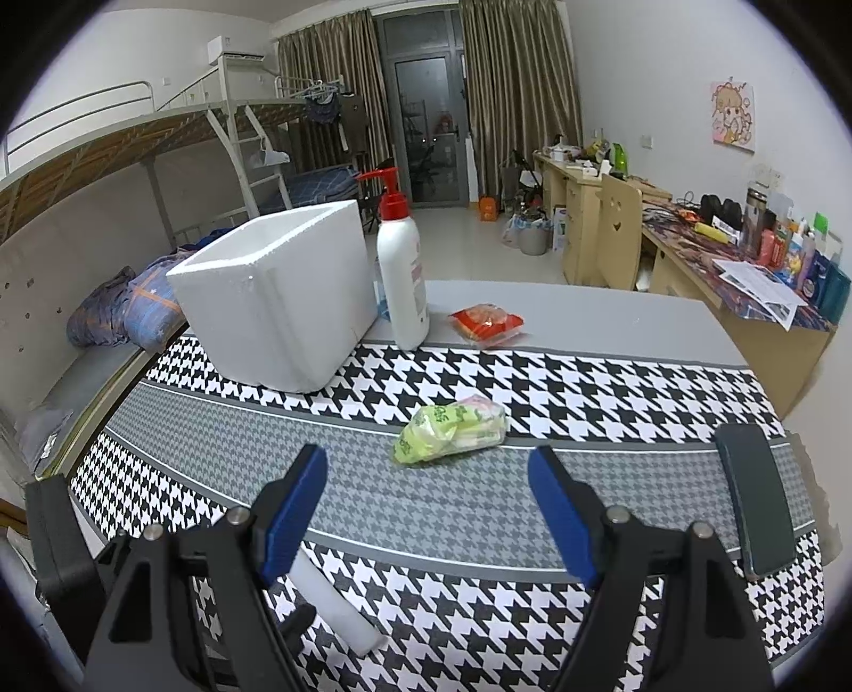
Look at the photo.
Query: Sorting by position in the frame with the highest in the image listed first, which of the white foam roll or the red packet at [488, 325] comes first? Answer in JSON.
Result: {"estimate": "the red packet"}
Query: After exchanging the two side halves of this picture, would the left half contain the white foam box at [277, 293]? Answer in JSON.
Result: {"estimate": "no"}
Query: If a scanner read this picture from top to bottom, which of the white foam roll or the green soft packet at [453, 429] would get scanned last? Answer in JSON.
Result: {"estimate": "the white foam roll"}
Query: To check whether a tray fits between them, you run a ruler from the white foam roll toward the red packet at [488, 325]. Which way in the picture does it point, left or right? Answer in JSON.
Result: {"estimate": "right"}
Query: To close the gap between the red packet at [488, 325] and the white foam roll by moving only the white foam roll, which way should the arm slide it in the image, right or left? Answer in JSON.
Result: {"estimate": "right"}
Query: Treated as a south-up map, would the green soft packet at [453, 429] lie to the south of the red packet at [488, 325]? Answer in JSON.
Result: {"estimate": "no"}
